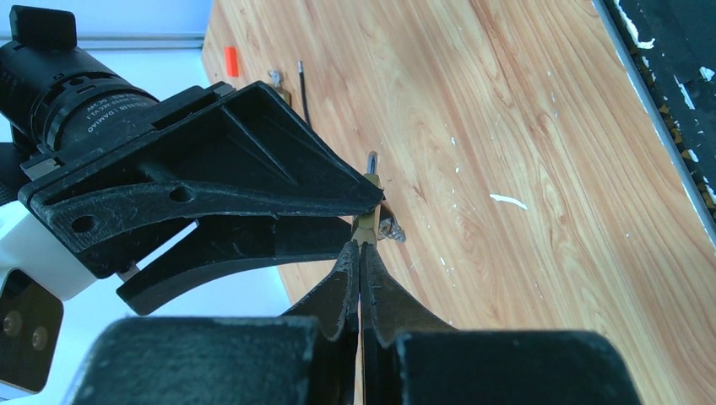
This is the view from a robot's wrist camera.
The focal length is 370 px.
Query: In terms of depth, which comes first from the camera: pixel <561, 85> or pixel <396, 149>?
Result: Pixel <561, 85> is closest.
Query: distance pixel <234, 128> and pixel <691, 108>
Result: Somewhere around 23.6 cm.
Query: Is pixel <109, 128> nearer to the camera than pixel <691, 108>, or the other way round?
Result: Pixel <109, 128> is the nearer one.
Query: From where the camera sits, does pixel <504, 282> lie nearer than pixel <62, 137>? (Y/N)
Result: N
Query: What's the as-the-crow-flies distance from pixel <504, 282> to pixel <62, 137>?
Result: It's about 32.1 cm.
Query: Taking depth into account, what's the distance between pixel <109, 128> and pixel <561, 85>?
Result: About 26.0 cm apart.
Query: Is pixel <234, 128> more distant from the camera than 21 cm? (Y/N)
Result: N
